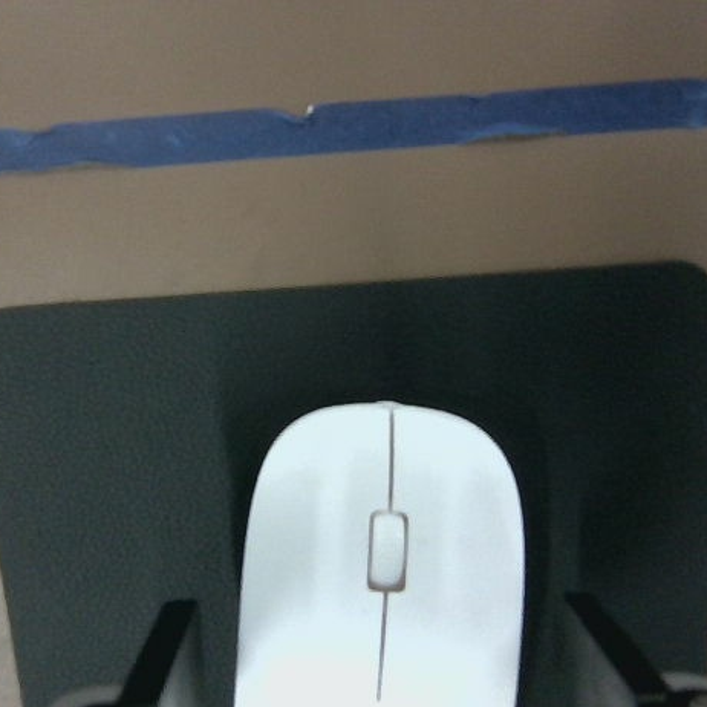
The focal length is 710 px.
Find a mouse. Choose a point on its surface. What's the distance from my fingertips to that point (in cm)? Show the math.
Where the fingertips would meet: at (375, 623), depth ≈ 16.0 cm
Mouse: at (383, 600), depth ≈ 14.6 cm
Ahead = object depth - fingertip depth = 14.6 - 16.0 = -1.4 cm
Right of the fingertips ≈ 0.1 cm
Down from the fingertips ≈ -1.0 cm
Total distance = √(ahead² + right² + down²) = √((-1.4)² + 0.1² + (-1.0)²) = 1.7 cm
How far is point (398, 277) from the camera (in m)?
0.155
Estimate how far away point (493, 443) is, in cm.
14.9
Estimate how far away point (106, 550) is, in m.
0.164
